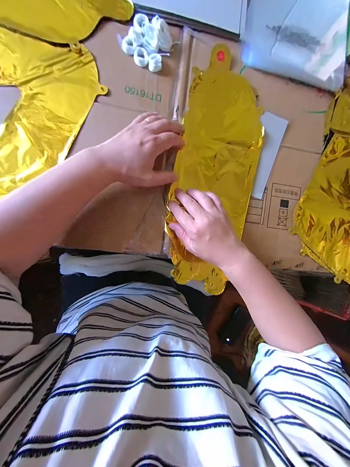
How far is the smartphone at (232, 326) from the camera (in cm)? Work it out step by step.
Opposite edges: (245, 308), (222, 343)
Actual size across the line of sight ~ 17.2 cm
Size in pixels = sqrt((245 - 222)**2 + (343 - 308)**2) = 42 px
Focal length ~ 160 px
Depth = focal length * actual size / size in pixels = 160 * 17.2 / 42 = 65.5 cm
